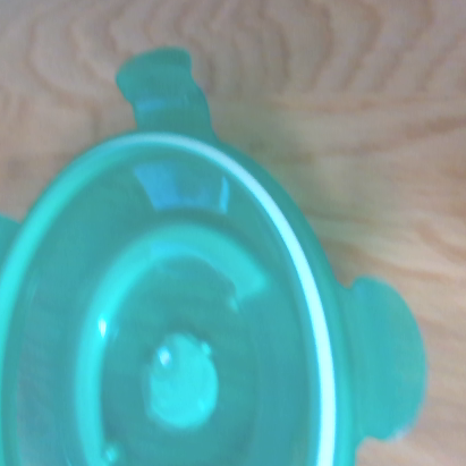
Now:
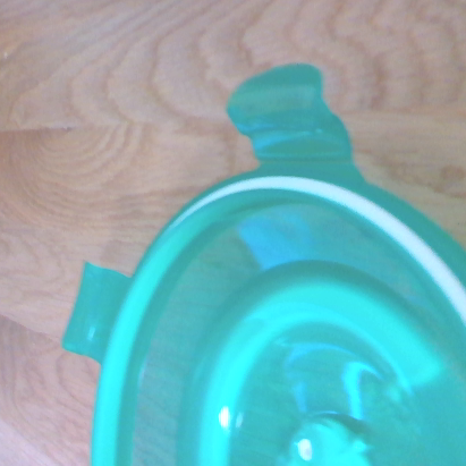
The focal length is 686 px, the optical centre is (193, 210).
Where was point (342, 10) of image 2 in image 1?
[187, 14]
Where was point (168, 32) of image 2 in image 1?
[43, 16]
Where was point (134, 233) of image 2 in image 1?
[10, 192]
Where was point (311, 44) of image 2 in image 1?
[162, 39]
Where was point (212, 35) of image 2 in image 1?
[82, 23]
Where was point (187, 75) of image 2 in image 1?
[60, 56]
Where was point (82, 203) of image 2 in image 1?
out of view
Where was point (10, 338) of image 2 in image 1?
out of view
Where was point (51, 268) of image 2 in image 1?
out of view
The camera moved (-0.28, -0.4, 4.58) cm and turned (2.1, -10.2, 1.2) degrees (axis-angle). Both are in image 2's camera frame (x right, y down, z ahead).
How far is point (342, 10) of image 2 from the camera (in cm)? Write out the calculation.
In image 1: (187, 14)
Lens distortion: small
With the camera's turn undone = (187, 14) rotated by (-2.1, 10.2, -1.2) degrees = (306, 37)
Parallax in x = 306 - 342 = -36 px
Pixels from centre = 306 - 193 = 113 px
Depth = (focal length × move right - pixels from centre × move ahead) / parallax = (686 × (-0.28) - 113 × 4.58) / (-36) = (-192.08 - 517.54) / (-36) = -709.62 / (-36) = 19.7 cm
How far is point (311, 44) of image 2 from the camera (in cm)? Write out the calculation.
In image 1: (162, 39)
Lens distortion: small
With the camera's turn undone = (162, 39) rotated by (-2.1, 10.2, -1.2) degrees = (281, 64)
Parallax in x = 281 - 311 = -30 px
Pixels from centre = 281 - 193 = 88 px
Depth = (focal length × move right - pixels from centre × move ahead) / parallax = (686 × (-0.28) - 88 × 4.58) / (-30) = (-192.08 - 403.04) / (-30) = -595.12 / (-30) = 19.8 cm
